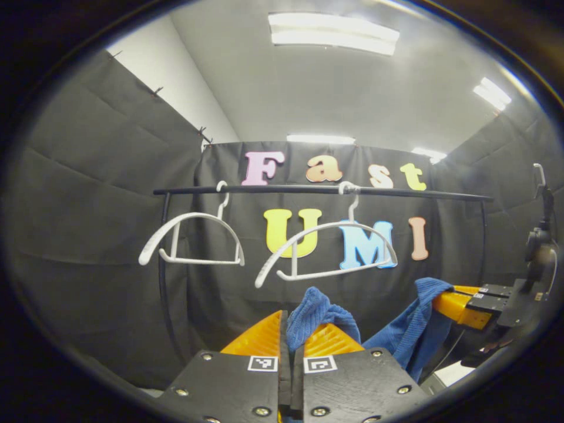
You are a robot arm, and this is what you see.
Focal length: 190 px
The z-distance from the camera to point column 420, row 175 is 39.6 inches.
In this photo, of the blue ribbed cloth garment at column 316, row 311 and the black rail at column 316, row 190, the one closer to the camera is the blue ribbed cloth garment.
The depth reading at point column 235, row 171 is 51.2 inches.
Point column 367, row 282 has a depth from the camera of 32.6 inches.
